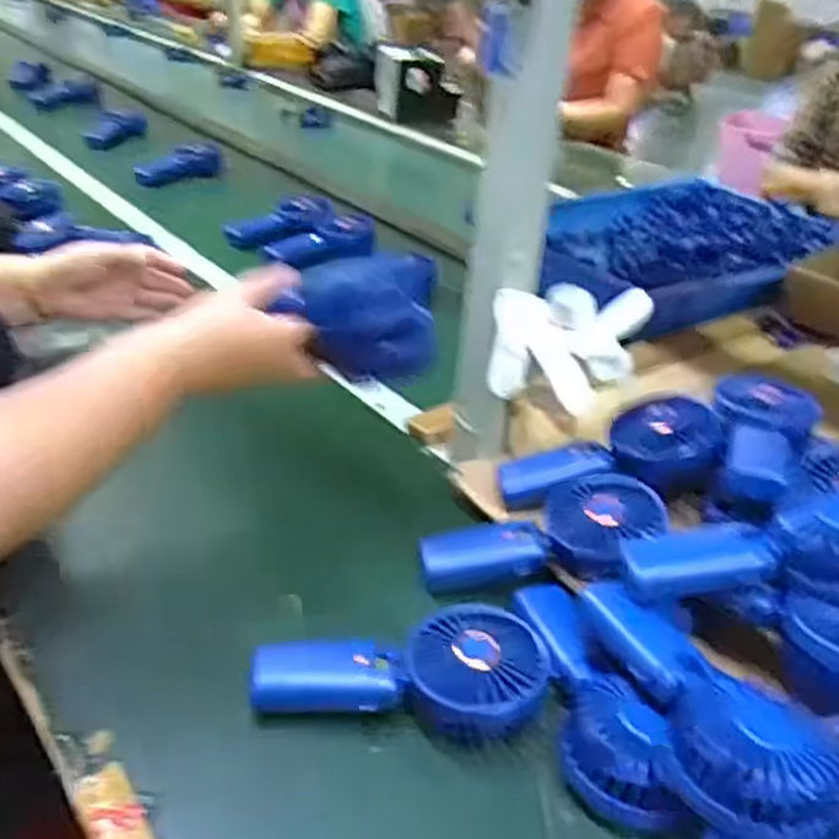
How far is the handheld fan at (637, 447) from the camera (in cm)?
68.8
